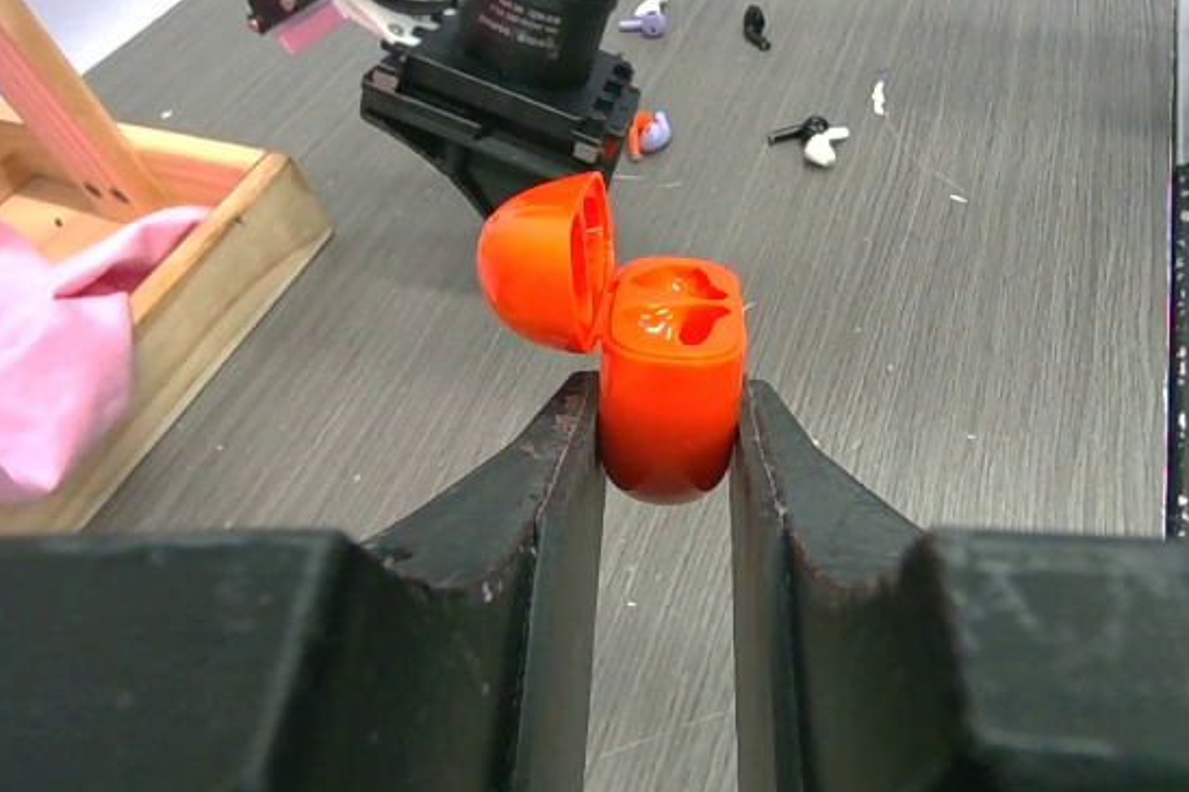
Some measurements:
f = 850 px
The true width of the lid is 2.0 centimetres.
The direct distance between the lid at 550,239 and the orange-red charging case at 665,315 works out to 2.0 centimetres.
